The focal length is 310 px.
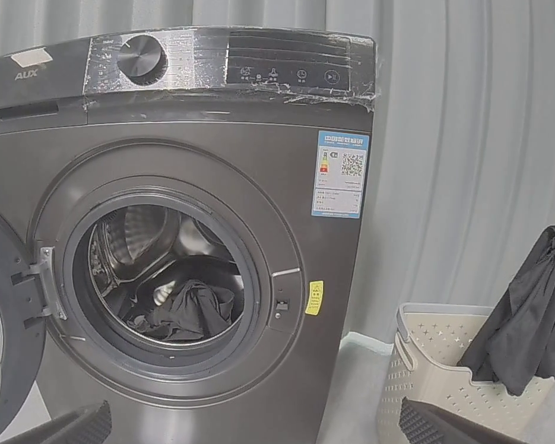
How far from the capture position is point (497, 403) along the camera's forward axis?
20.13 inches

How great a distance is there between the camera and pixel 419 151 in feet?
3.210

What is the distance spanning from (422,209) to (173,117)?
89.7 centimetres

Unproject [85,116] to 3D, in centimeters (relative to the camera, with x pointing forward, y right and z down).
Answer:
(36.7, -26.0, -15.1)

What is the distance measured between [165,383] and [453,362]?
77.3 centimetres

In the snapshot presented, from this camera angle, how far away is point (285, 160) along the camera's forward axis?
39.8 centimetres

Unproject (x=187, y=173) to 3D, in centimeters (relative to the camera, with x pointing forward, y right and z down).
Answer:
(40.6, -12.1, -6.8)

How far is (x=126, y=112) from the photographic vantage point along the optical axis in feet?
1.213

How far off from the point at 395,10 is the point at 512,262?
103.3cm

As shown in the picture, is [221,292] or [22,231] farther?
[221,292]

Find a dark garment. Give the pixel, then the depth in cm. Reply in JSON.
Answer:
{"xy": [182, 306], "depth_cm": 62.5}

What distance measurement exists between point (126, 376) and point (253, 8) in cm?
103.2

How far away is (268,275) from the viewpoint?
449 mm

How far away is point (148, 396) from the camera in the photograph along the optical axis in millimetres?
497

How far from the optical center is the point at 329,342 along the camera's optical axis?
0.472m

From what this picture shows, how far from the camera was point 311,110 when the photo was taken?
0.382 m

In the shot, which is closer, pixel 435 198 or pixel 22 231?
pixel 22 231

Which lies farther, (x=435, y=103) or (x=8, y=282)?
(x=435, y=103)
